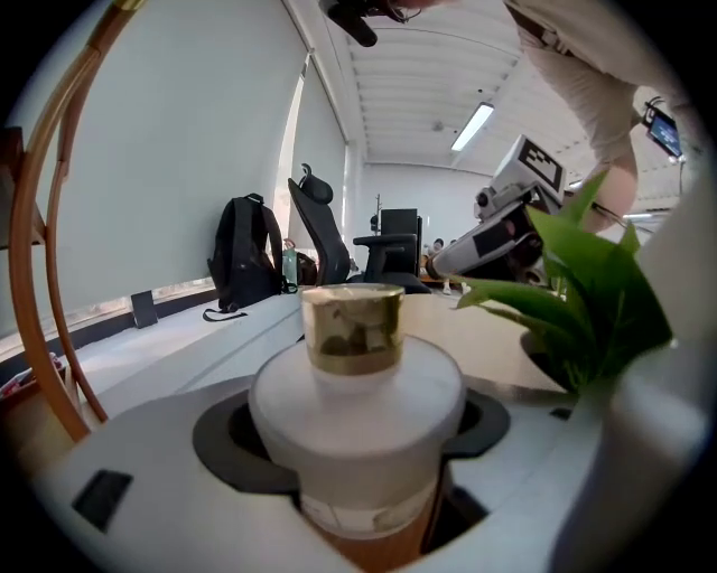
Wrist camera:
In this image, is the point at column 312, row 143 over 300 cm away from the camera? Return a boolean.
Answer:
false
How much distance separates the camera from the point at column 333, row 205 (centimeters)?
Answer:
That's 227.7 cm.
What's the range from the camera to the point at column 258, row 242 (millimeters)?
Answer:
The camera is 765 mm from the point at column 258, row 242.
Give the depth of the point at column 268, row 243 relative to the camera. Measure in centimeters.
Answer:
Looks like 89.0 cm.
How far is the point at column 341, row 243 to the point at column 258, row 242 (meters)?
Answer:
Close to 0.556 m.
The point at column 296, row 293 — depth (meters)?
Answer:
Depth: 0.933 m.
